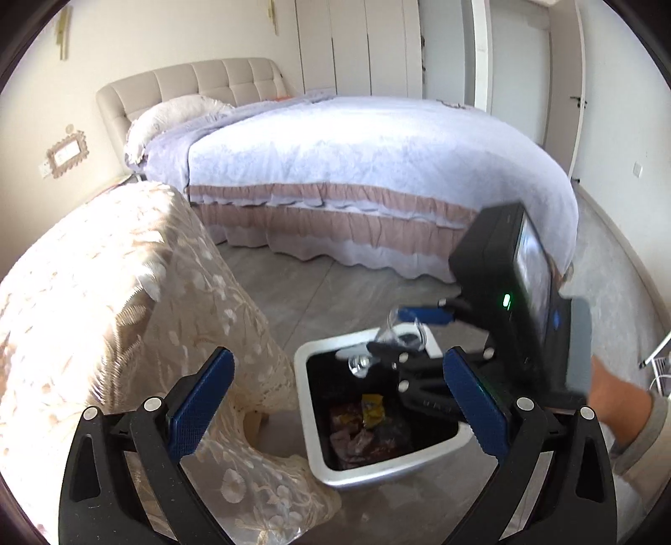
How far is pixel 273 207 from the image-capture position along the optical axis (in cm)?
84.3

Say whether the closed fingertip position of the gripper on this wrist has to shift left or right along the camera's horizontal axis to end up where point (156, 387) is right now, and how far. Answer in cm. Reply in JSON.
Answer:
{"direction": "left", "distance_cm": 8.6}

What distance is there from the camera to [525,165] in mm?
460

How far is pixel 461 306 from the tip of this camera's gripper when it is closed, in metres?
0.123

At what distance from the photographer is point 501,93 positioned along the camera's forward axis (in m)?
2.183

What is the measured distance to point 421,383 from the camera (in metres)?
0.146

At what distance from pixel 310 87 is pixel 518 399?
11.871 feet

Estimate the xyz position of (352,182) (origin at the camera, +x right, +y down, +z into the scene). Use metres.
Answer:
(0.043, -0.269, 0.676)

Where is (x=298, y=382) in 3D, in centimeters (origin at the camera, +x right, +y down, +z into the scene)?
(-5.1, 13.4, 32.1)

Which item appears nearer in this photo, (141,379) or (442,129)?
(141,379)

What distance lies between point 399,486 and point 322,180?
2.617ft

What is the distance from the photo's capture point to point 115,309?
87 millimetres

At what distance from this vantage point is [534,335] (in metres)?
0.084

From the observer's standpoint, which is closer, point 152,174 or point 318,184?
point 318,184

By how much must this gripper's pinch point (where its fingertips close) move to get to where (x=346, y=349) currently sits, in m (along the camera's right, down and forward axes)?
(0.013, 0.067, 0.242)

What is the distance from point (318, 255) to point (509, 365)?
33.58 inches

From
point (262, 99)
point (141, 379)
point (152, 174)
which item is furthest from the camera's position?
point (262, 99)

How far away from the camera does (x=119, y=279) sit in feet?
0.343

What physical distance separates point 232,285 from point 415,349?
174 mm

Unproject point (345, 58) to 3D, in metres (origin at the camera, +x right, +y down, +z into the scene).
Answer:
(0.096, -2.653, 2.227)

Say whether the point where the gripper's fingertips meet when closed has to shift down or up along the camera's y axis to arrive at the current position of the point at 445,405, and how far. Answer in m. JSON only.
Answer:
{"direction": "down", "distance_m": 0.036}

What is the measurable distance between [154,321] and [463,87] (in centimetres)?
432.4

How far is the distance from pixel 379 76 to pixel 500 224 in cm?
322.9

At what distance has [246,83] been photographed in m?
1.673

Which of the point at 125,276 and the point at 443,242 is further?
the point at 443,242

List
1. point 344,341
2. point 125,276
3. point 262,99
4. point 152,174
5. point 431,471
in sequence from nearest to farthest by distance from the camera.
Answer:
point 125,276, point 344,341, point 431,471, point 152,174, point 262,99

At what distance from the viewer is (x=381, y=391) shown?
507 millimetres
